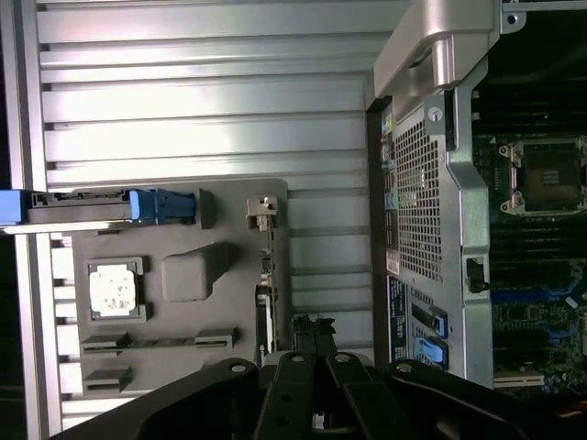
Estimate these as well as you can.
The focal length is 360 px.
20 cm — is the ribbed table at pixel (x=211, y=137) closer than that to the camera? nope
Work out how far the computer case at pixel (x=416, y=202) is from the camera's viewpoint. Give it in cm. 27.2 cm, roughly.
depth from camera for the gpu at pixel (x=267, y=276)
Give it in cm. That's 29.2 cm.
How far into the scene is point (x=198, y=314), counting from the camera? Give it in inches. 14.5 in from the camera.
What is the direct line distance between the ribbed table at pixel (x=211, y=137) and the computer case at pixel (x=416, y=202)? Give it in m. ~0.214 m
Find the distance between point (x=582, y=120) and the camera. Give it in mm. 352 mm.
